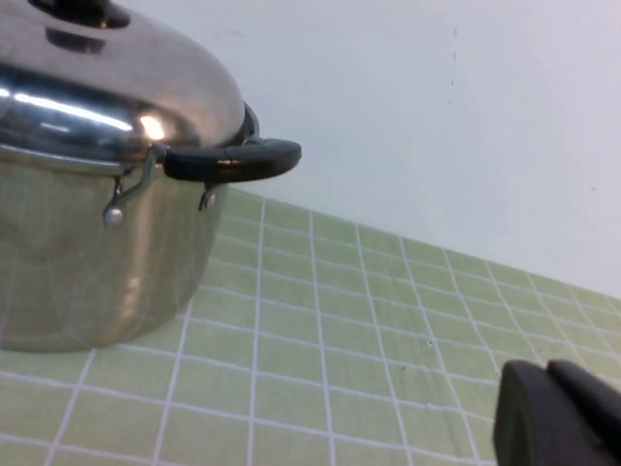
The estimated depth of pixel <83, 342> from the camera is 32.8 centimetres.
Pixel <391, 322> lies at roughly 46.0 centimetres from the camera.
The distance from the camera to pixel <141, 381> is 32.8 centimetres.
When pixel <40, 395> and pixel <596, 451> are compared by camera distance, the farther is pixel <40, 395>.
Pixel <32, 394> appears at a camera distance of 29.9 centimetres.
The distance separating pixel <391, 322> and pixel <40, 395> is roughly 25.7 centimetres.
